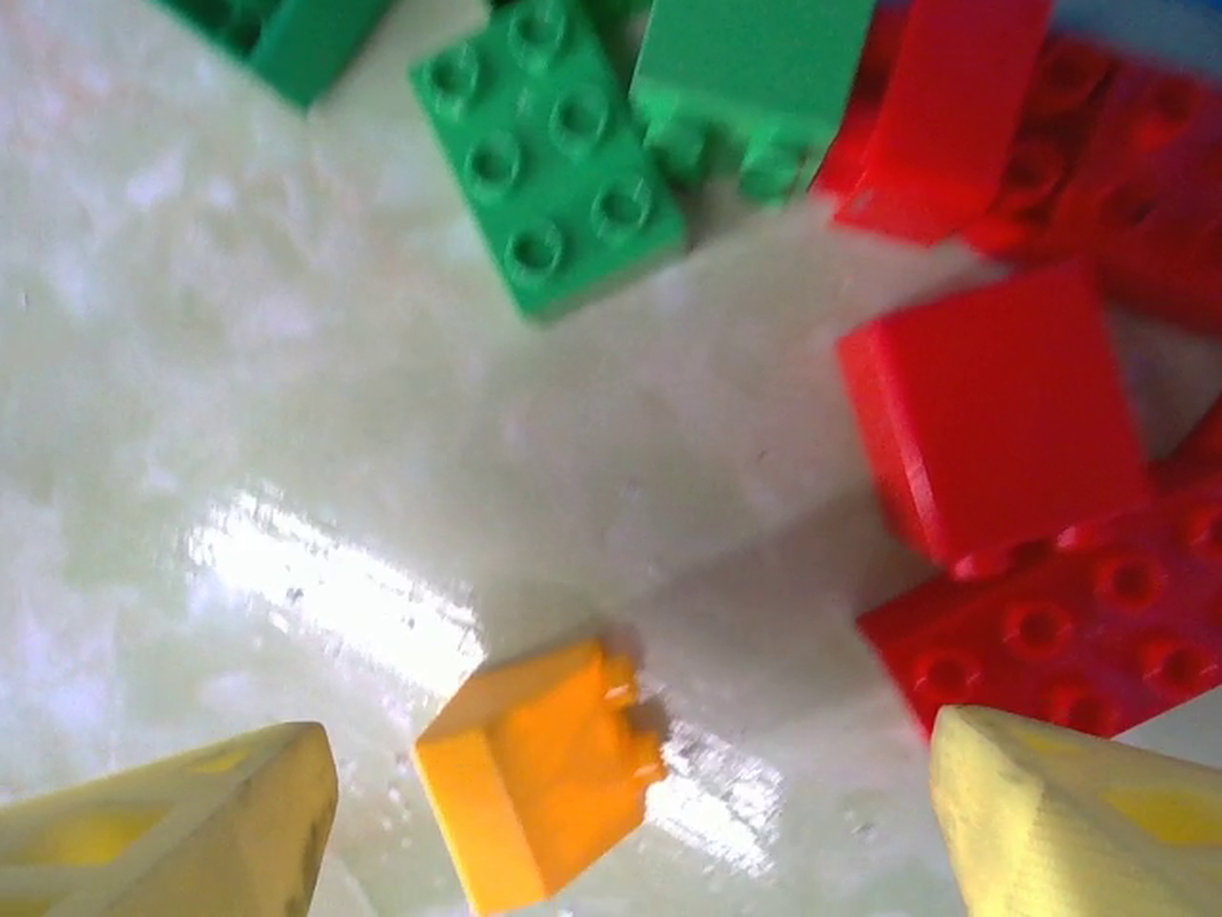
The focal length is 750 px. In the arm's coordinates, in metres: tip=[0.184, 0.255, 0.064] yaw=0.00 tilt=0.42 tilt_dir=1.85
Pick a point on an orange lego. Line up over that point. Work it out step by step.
Orange lego: pixel (539, 770)
Where the gripper would land: (662, 632)
Error right in the image ≈ -0.019 m
Error up in the image ≈ -0.016 m
Image right, in the arm's axes = (cos(yaw), sin(yaw)) = (cos(0.00), sin(0.00)) = (1.000, 0.000)
Image up, in the arm's axes = (-sin(yaw), cos(yaw)) = (0.000, 1.000)
Move = error right × image right + error up × image up = -0.019 × (1.000, 0.000) + (-0.016) × (0.000, 1.000) = (-0.019, -0.016) m
New position = tip + move = (0.184, 0.255) + (-0.019, -0.016) = (0.165, 0.239) m
Distance to move = √((-0.019)² + (-0.016)²) = 0.025 m
Already lined up (within 0.02 m)? 0.025 ≥ 0.02, so no
